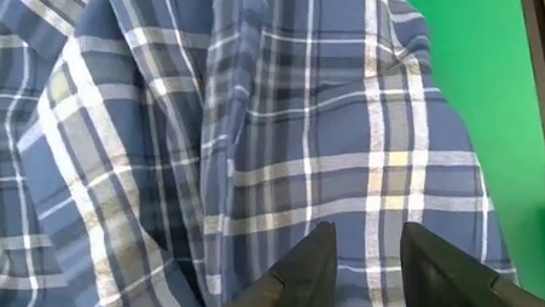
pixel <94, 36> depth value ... 5.7 in
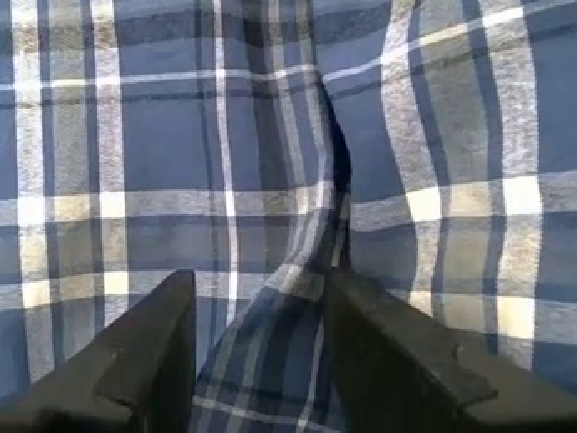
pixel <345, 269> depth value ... 4.3 in
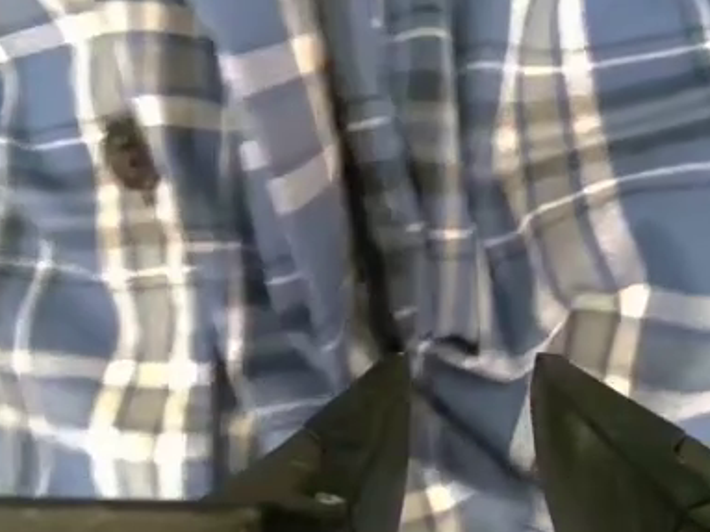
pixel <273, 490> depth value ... 2.3 in
